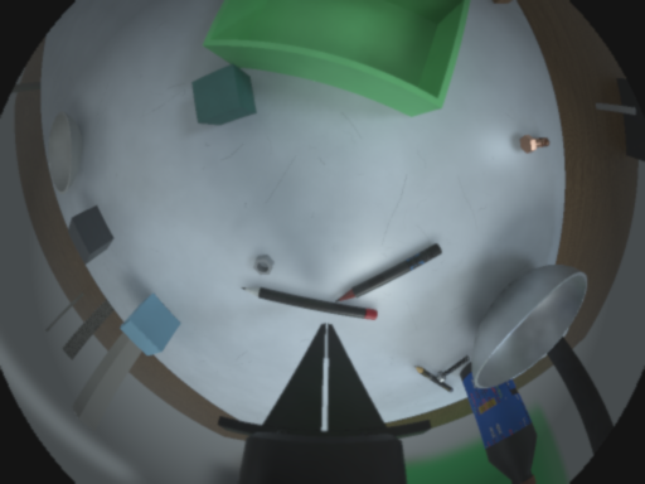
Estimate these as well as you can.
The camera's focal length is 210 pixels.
How much greater is the camera distance to the nut near (261, 267) than to the tray near (349, 38), in cm? Number only.
7
which of the bolt near (456, 364) and the block near (150, 325) does the camera see from farther away
bolt
please estimate depth for the pen near (313, 304)
Measure in cm. Number only.
16
What's the depth to the cube near (223, 96), in cm? Number only.
8
Please report the distance between the lens and the surface at (527, 150). Measure in cm. Number only.
10
Report the depth value at the bowl near (529, 332). Measure in cm. Number only.
16
